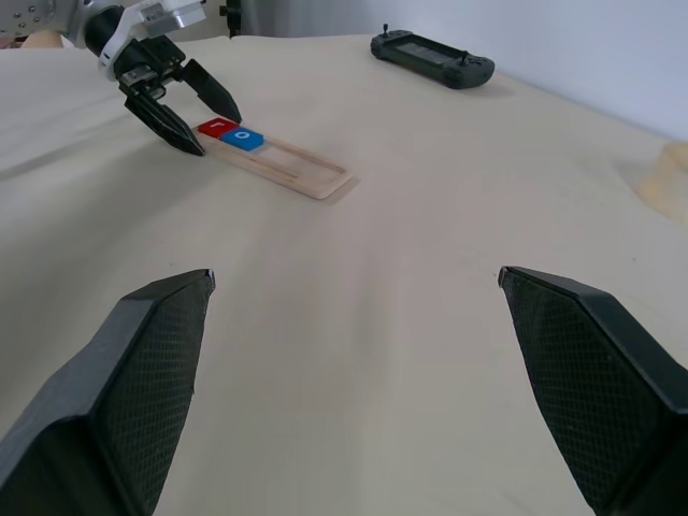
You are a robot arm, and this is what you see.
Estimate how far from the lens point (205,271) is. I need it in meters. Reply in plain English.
It's roughly 0.101 meters from the lens.

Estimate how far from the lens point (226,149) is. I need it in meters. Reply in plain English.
It's roughly 0.413 meters from the lens.

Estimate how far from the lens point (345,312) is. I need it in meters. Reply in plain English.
It's roughly 0.274 meters from the lens.

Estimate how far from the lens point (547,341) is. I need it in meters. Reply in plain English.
It's roughly 0.082 meters from the lens.

